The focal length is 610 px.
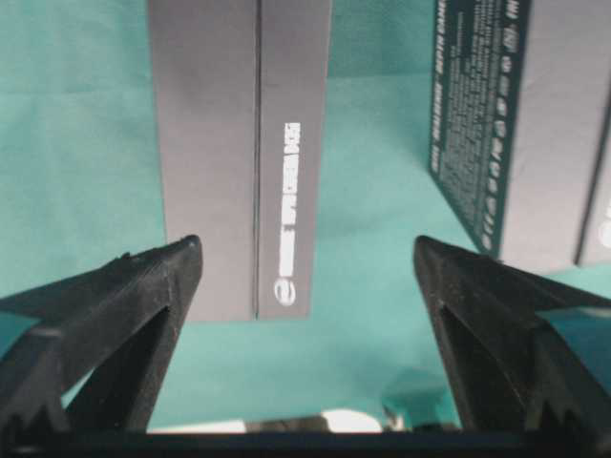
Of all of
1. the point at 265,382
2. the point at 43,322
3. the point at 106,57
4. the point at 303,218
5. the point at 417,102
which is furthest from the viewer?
the point at 265,382

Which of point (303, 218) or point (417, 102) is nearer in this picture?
point (303, 218)

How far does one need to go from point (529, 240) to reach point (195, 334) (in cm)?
20.0

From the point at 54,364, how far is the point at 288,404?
32.1 cm

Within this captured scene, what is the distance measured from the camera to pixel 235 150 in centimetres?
19.5

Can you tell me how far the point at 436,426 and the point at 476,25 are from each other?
0.834 ft

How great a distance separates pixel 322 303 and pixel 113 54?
0.18 meters

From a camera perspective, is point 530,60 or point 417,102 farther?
point 417,102

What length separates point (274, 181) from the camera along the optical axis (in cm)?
20.3

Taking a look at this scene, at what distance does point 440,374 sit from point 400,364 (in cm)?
3.1

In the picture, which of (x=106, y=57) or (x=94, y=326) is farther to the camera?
(x=106, y=57)

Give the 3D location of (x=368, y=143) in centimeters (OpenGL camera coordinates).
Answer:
(3.7, 4.0, -30.3)

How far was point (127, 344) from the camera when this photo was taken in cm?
13.7

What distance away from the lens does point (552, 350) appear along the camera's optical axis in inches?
3.56

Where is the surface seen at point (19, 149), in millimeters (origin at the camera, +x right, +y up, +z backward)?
(-126, 34, -278)

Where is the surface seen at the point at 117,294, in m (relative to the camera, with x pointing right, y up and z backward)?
(-0.034, -0.013, -0.115)

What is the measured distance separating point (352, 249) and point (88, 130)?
15.1cm

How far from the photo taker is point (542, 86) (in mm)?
198

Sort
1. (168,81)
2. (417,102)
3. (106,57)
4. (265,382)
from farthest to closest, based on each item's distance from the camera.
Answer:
(265,382) > (417,102) > (106,57) > (168,81)

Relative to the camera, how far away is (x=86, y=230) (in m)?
0.31

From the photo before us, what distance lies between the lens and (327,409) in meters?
0.40

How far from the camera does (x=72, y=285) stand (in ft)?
0.38

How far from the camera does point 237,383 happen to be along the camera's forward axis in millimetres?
380
